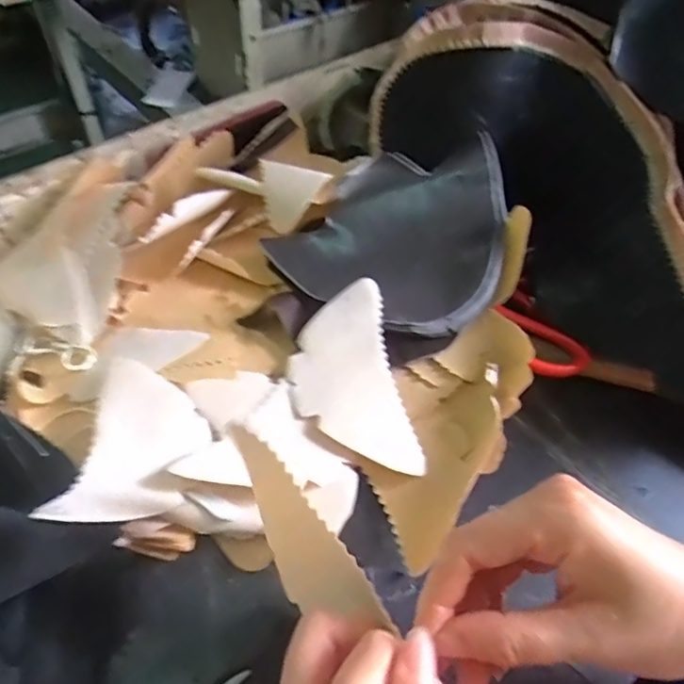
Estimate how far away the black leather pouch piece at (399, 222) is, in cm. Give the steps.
Edge pixels: (261, 242), (503, 242)
True size ≈ 19.7 cm
Apparent size = 503 − 261 = 242 px
Focal length ≈ 550 px
Depth = focal length × true size ÷ apparent size = 550 × 19.7 ÷ 242 = 44.8 cm
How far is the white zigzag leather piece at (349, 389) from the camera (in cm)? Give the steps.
Edge pixels: (358, 279), (411, 476)
True size ≈ 14.1 cm
Apparent size = √((411 − 358)² + (476 − 279)²) = 204 px
Depth = focal length × true size ÷ apparent size = 550 × 14.1 ÷ 204 = 38.0 cm
